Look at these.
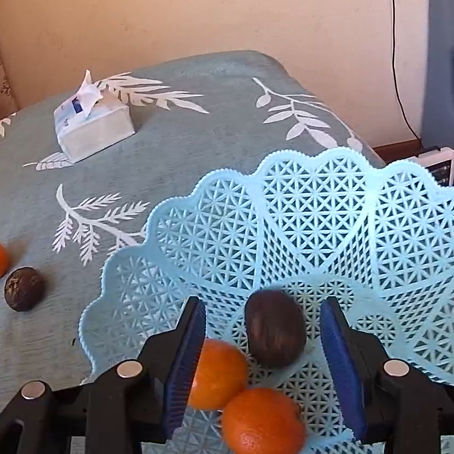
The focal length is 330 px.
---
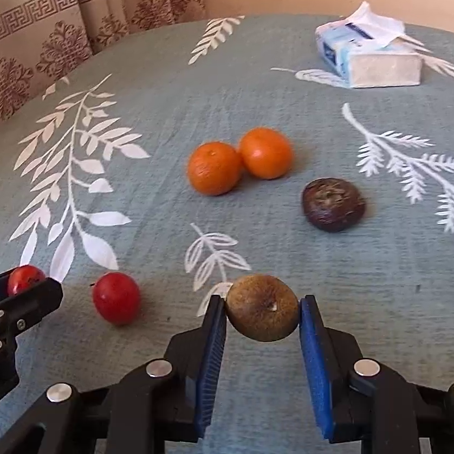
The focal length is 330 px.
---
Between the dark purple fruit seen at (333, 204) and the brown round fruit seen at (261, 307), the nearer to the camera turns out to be the brown round fruit.
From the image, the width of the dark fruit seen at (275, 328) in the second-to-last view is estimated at 0.030 metres.
